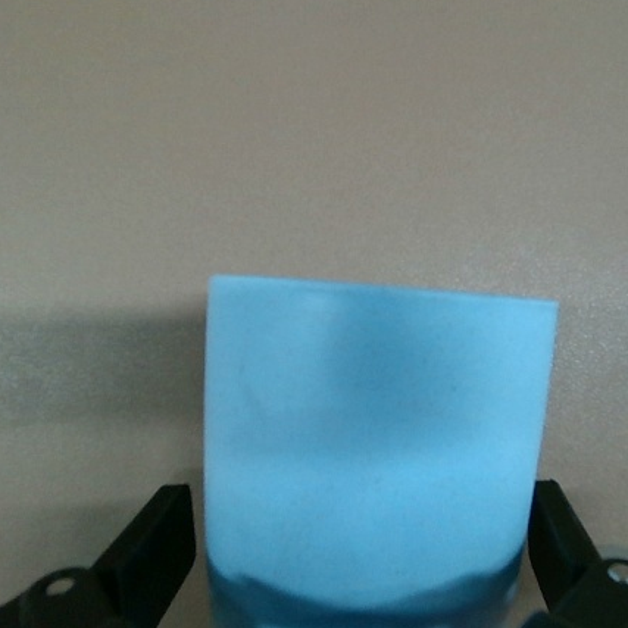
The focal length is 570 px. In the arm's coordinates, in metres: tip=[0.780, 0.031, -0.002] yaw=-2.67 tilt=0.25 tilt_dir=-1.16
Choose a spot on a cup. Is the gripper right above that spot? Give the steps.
Cup: pixel (374, 412)
Going straight down, the gripper lands at: (361, 493)
Offset right in the image ≈ 0.005 m
Offset up in the image ≈ 0.029 m
Image right, in the arm's axes = (cos(yaw), sin(yaw)) = (cos(-2.67), sin(-2.67)) = (-0.891, -0.454)
Image up, in the arm's axes = (-sin(yaw), cos(yaw)) = (0.454, -0.891)
Move = offset right × image right + offset up × image up = 0.005 × (-0.891, -0.454) + 0.029 × (0.454, -0.891) = (0.009, -0.028) m
Goal = tip + move = (0.780, 0.031) + (0.009, -0.028) = (0.789, 0.003) m
Length of the move = √(0.009² + (-0.028)²) = 0.029 m
Lined up (within 0.02 m)? 0.029 ≥ 0.02, so no
